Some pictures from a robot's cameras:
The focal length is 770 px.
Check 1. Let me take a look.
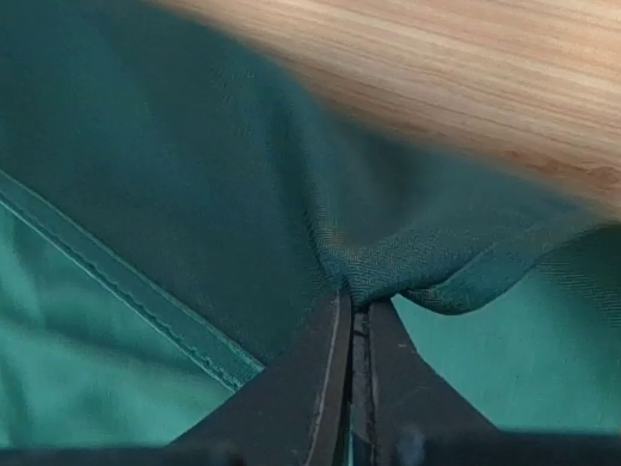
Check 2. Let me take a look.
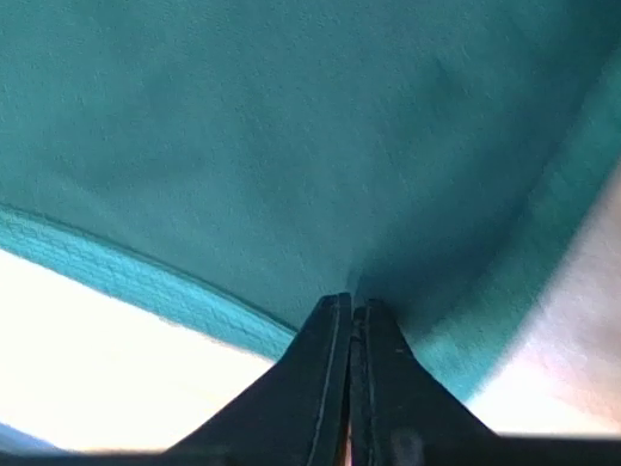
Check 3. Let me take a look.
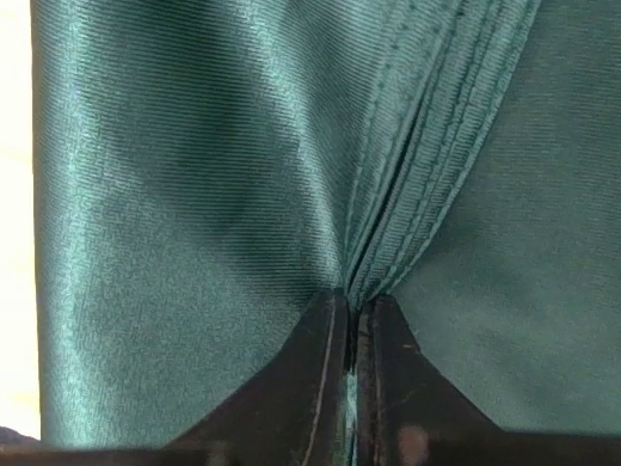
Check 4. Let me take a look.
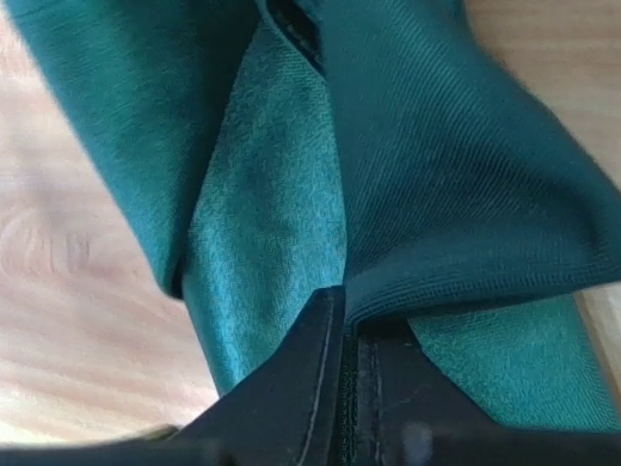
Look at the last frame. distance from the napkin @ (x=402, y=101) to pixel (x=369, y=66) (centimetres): 0.8
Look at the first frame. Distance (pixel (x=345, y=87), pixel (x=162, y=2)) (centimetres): 7.4
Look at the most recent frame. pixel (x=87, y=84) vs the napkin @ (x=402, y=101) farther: pixel (x=87, y=84)
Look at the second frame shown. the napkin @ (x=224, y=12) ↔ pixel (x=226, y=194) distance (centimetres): 3.9
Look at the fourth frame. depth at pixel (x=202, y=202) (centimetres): 17.4
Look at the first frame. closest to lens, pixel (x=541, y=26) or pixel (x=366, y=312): pixel (x=366, y=312)
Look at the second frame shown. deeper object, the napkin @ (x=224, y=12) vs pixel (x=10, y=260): pixel (x=10, y=260)
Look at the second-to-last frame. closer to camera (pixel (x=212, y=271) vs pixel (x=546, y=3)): pixel (x=546, y=3)
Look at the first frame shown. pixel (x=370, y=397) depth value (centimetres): 9.3
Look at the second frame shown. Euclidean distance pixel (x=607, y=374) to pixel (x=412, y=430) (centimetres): 7.5
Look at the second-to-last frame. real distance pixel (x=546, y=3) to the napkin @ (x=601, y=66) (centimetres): 1.5
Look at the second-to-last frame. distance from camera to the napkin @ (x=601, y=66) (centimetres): 12.8
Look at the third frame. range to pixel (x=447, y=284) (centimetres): 14.8
